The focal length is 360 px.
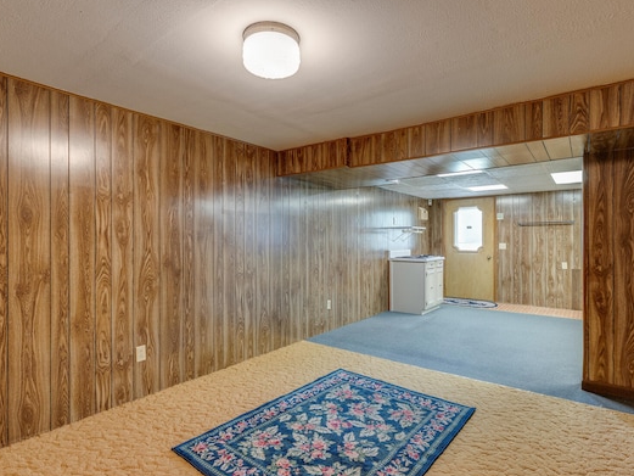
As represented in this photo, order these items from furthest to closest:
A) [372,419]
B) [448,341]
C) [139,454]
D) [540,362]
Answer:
[448,341]
[540,362]
[372,419]
[139,454]

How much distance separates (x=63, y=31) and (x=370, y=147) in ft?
7.81

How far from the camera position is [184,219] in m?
3.08

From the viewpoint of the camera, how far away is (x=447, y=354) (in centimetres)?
378

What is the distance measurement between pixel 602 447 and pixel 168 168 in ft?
11.4

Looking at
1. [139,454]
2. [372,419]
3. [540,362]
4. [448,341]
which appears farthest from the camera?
[448,341]

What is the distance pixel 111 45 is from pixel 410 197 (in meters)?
5.96

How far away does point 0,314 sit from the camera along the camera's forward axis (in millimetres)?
2100

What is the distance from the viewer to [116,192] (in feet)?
8.67

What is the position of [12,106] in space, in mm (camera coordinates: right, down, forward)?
(-1821, -785, 2163)

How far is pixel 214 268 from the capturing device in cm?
334

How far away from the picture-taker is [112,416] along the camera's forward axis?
246 centimetres

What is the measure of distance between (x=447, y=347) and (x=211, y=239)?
2.78 metres

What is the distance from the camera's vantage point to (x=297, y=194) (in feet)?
14.1

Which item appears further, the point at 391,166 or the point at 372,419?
the point at 391,166

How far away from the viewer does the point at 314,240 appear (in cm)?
458

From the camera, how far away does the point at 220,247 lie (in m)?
3.39

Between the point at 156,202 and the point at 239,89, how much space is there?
1.17 meters

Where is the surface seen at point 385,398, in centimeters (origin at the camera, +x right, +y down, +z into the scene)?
(51, 121, 274)

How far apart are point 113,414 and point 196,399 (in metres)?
0.55

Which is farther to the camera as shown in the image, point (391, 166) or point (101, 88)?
point (391, 166)

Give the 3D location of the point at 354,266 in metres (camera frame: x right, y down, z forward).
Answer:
(0.56, 0.42, 5.41)

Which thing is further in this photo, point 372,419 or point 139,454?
point 372,419
